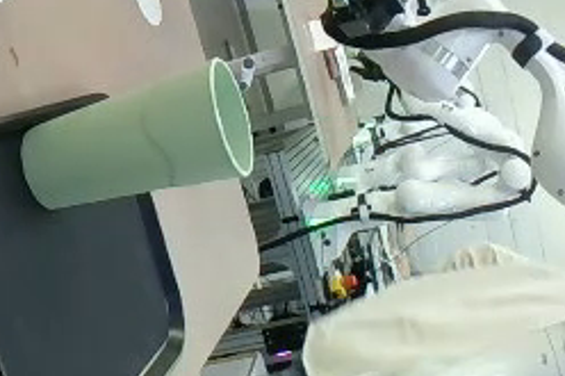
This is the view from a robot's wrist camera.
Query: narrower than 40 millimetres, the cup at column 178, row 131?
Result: No
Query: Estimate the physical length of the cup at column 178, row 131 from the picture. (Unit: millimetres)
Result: Probably 173 millimetres.
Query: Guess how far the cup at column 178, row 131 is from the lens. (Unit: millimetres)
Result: Roughly 549 millimetres.
